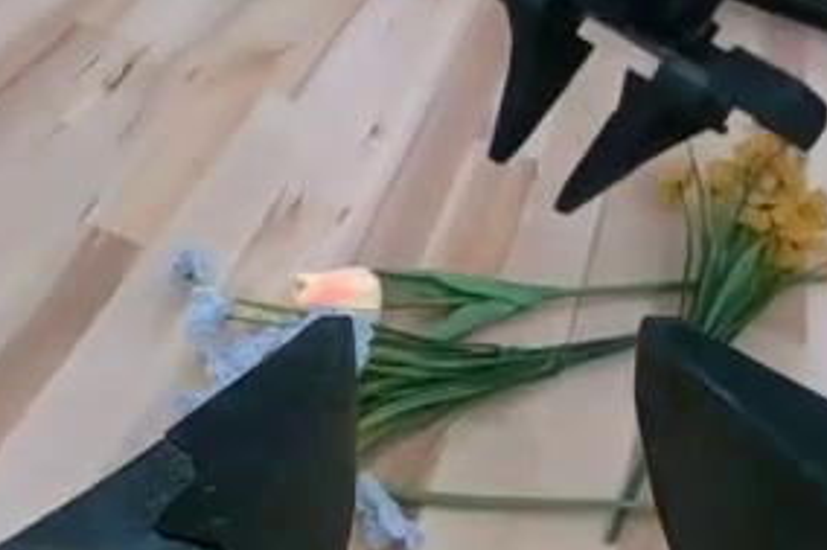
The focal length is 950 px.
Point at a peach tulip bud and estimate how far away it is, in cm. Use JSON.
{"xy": [347, 289], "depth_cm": 47.9}
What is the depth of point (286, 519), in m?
0.071
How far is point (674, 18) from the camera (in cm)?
37.9
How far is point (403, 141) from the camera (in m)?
0.586
